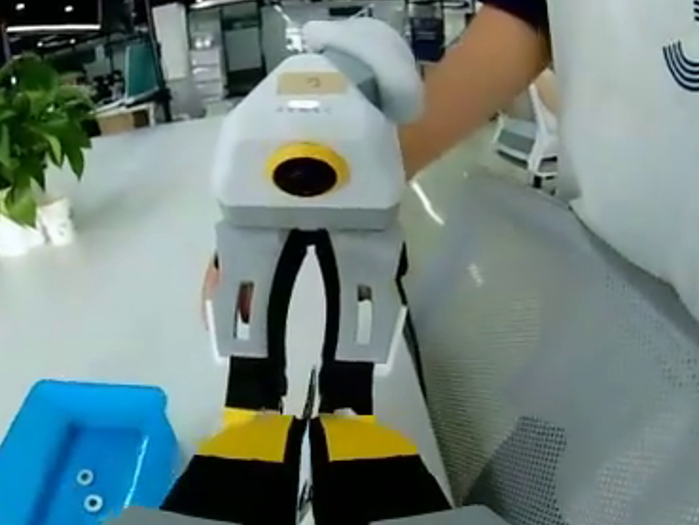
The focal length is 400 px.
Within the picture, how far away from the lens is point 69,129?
497 mm

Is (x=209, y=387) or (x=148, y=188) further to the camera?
(x=148, y=188)

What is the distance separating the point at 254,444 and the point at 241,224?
0.102 m

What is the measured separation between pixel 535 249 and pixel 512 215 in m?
0.036

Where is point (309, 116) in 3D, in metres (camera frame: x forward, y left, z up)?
(0.125, 0.012, 0.048)

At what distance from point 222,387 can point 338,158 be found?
0.256 meters

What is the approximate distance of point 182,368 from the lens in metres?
0.338

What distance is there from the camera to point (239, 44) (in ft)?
15.556

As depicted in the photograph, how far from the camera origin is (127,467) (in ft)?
0.775

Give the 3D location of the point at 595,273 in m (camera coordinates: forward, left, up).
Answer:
(0.245, -0.175, -0.011)

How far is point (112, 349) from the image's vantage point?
0.351 meters

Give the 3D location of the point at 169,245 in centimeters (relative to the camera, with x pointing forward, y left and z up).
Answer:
(55.0, 26.5, 2.3)

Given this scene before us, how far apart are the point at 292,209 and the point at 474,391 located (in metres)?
0.228

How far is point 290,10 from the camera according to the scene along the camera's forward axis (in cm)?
473.0

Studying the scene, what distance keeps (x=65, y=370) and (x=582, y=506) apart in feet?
1.475

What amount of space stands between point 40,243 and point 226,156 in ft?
2.174

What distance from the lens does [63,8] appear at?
326.1 centimetres

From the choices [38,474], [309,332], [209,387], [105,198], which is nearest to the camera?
[38,474]

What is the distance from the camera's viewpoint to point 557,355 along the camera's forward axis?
0.865ft

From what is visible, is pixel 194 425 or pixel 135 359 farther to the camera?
pixel 135 359

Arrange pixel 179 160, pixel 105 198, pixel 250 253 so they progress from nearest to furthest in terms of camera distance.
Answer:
pixel 250 253
pixel 105 198
pixel 179 160

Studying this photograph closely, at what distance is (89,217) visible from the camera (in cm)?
66.4

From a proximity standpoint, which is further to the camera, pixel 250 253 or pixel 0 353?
pixel 0 353
